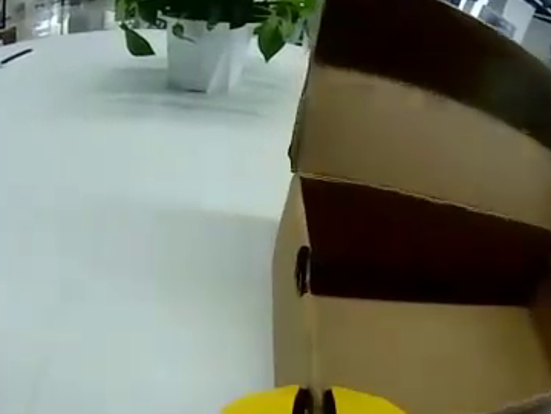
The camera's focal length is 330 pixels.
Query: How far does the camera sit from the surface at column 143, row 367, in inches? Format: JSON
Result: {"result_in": 7.0}
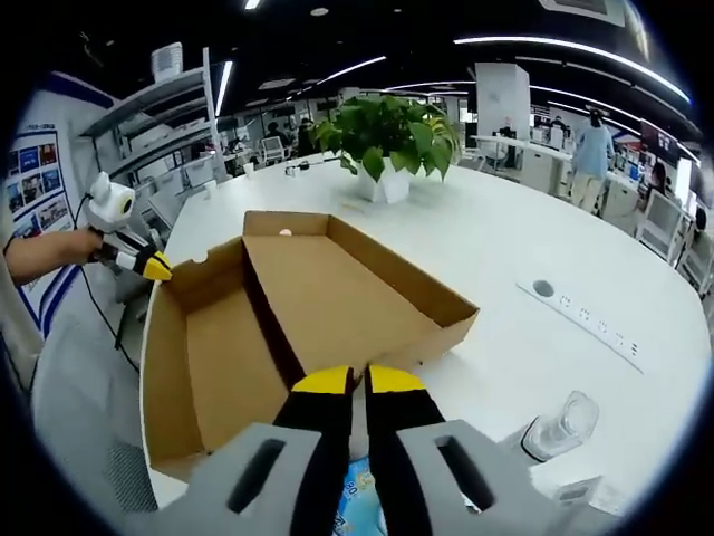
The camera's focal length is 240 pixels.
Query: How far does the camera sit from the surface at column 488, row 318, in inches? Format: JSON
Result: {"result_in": 10.4}
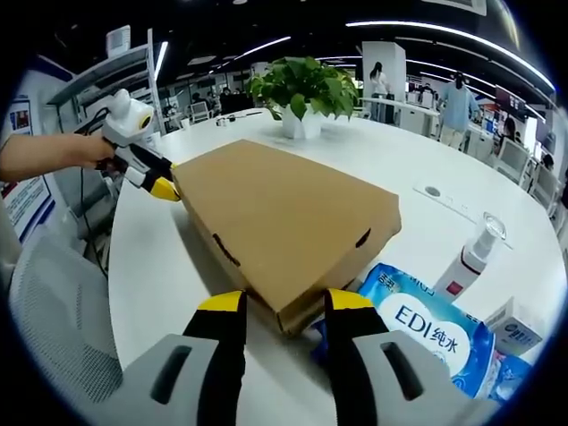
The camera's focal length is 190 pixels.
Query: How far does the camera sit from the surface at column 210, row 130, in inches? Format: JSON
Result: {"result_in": 37.1}
